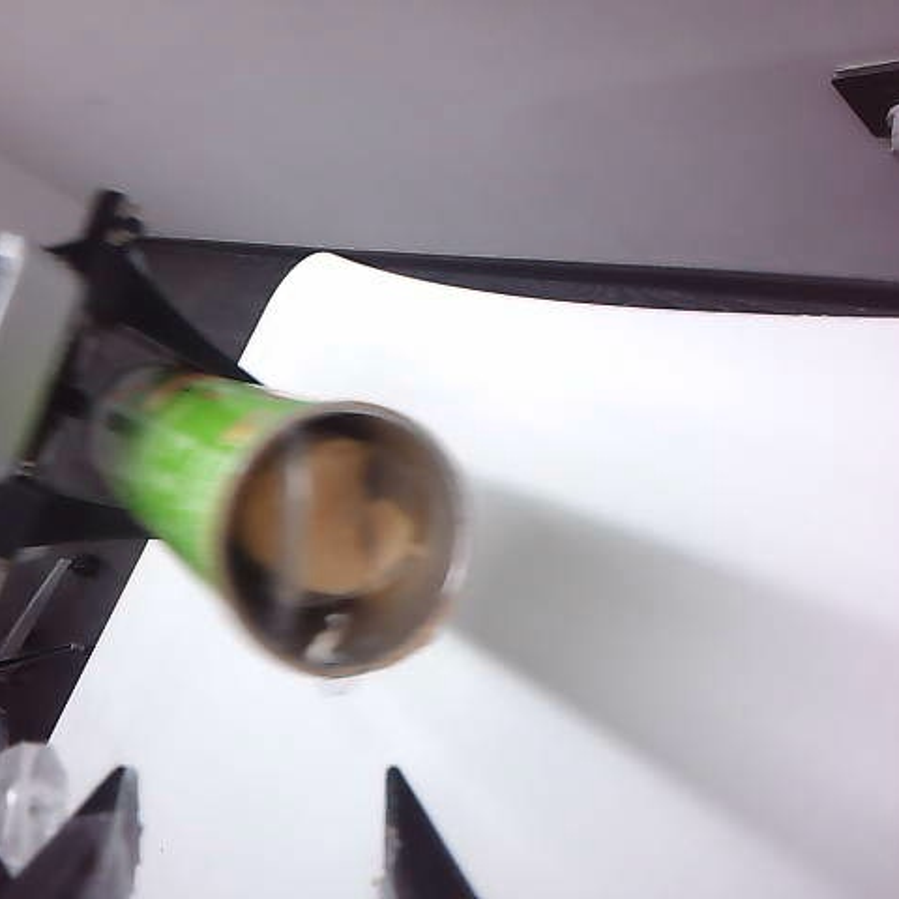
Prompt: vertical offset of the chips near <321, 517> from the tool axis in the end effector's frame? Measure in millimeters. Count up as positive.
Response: -48

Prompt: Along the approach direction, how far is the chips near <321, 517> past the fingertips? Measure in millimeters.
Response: 114

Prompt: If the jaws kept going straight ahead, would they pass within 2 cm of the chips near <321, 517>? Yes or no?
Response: no

